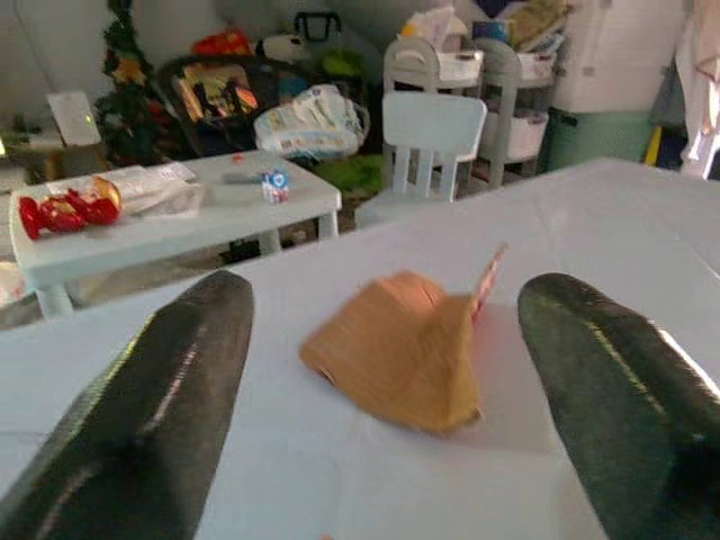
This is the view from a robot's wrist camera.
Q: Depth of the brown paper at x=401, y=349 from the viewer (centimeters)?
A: That's 22.3cm.
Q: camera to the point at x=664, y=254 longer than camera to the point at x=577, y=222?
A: nope
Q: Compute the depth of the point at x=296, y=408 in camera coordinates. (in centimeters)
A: It's 20.2cm away.
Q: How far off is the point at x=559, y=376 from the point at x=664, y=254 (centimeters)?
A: They're about 33.7cm apart.
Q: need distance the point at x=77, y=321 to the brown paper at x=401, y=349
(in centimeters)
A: The distance is about 17.9cm.
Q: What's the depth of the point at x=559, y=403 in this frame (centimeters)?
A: It's roughly 8.6cm from the lens.
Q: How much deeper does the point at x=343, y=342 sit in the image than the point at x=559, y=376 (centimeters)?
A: Looks like 13.8cm.
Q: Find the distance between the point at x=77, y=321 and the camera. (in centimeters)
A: Its depth is about 25.2cm.
